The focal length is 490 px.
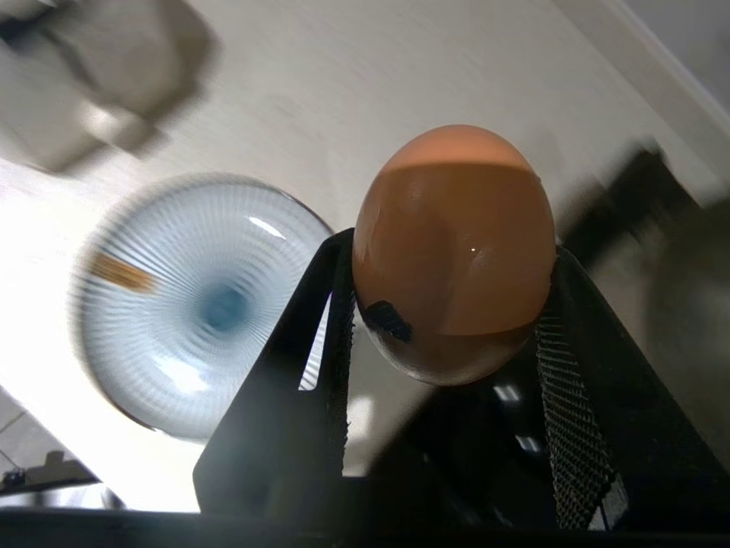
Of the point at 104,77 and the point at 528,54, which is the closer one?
the point at 104,77

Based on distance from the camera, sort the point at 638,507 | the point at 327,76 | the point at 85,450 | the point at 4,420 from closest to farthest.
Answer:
the point at 638,507
the point at 85,450
the point at 327,76
the point at 4,420

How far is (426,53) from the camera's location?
42.7 centimetres

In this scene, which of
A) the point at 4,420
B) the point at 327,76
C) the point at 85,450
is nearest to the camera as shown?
the point at 85,450

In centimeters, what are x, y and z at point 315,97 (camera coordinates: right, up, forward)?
(-3.8, 14.1, 40.0)

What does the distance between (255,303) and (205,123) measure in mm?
144

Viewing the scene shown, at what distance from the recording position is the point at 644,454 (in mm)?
69

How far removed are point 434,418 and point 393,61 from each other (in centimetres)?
29.4

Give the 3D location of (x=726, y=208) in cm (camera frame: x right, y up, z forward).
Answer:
(25.2, 4.6, 32.5)

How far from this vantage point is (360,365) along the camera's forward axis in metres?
0.35

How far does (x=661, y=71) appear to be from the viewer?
46.7 centimetres

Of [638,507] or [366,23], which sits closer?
[638,507]

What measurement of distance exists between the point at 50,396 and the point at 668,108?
1.844 ft

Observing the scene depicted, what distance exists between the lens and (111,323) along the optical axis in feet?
1.07

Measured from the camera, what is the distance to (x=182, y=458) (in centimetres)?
32.7

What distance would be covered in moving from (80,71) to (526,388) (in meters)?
0.39

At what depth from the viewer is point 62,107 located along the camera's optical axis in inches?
13.82

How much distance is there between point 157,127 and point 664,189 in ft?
1.35

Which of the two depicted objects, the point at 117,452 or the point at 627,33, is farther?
the point at 627,33

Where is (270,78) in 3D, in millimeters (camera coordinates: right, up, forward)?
(-74, 156, 397)

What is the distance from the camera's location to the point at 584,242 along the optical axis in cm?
38.5

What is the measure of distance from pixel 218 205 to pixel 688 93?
457mm

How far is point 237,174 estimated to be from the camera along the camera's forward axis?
0.37 metres
